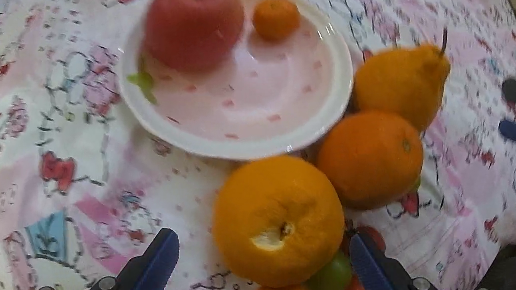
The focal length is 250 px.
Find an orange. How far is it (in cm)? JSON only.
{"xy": [278, 220], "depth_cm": 12.2}
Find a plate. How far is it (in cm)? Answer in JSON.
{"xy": [274, 98], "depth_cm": 20.4}
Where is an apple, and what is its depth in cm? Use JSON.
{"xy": [196, 17], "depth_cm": 14.1}
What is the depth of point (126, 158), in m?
0.163
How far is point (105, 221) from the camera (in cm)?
14.9
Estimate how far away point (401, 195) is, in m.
0.145
